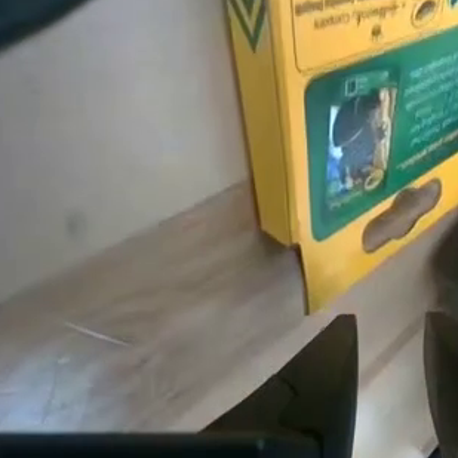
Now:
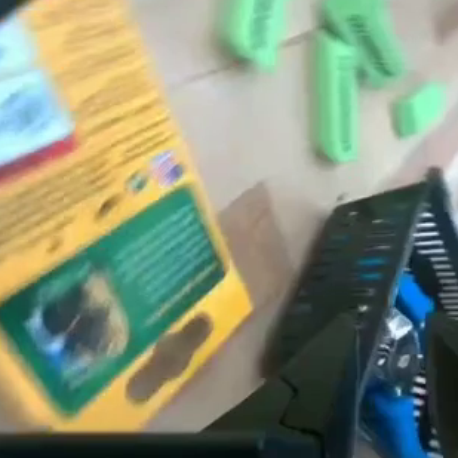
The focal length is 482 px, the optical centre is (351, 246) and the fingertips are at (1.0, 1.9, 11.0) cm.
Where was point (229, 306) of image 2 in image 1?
[455, 181]
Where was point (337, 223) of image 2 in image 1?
out of view
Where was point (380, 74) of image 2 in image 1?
out of view
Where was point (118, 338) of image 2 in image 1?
[378, 171]
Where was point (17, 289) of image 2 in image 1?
[335, 65]
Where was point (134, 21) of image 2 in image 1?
out of view
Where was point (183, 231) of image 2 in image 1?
out of view
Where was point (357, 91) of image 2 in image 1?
out of view
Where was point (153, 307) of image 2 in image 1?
[410, 151]
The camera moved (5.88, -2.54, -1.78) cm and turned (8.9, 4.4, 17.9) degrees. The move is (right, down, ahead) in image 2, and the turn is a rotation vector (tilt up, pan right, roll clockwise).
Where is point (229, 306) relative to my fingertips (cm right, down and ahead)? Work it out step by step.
Same point in image 1: (455, 181)
Lens distortion: small
With the camera's turn undone = (455, 181) rotated by (-8.9, -4.4, -17.9) degrees = (403, 233)
Parallax in x = 403 - 229 = 174 px
Pixels from centre = 403 - 351 = 52 px
Depth = (focal length · move right - pixels from centre · move ahead) / parallax = (482 · 5.88 - 52 · (-1.78)) / 174 = (2834.16 - (-92.56)) / 174 = 2926.72 / 174 = 16.8 cm
Right of the camera = (x - centre x) · depth / focal length = (229 - 351) · 16.8 / 482 = -4.3 cm
Down from the camera = (y - centre y) · depth / focal length = (306 - 246) · 16.8 / 482 = 2.1 cm
Offset = (right, down, depth) - fingertips = (-4.3, 2.1, 16.8) - (1.0, 1.9, 11.0) = (-5.3, 0.2, 5.8) cm
Between the fingers? no
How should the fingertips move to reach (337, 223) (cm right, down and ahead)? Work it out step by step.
Same point in image 1: out of view, so can't triangulate
Estimated depth ≈ 22.4 cm
Right of the camera = (x - centre x) · depth / focal length = (337 - 351) · 22.4 / 482 = -0.7 cm
Down from the camera = (y - centre y) · depth / focal length = (223 - 246) · 22.4 / 482 = -1.1 cm
Offset = (right, down, depth) - fingertips = (-0.7, -1.1, 22.4) - (1.0, 1.9, 11.0) = (-1.7, -3.0, 11.4) cm
Between the fingers? no
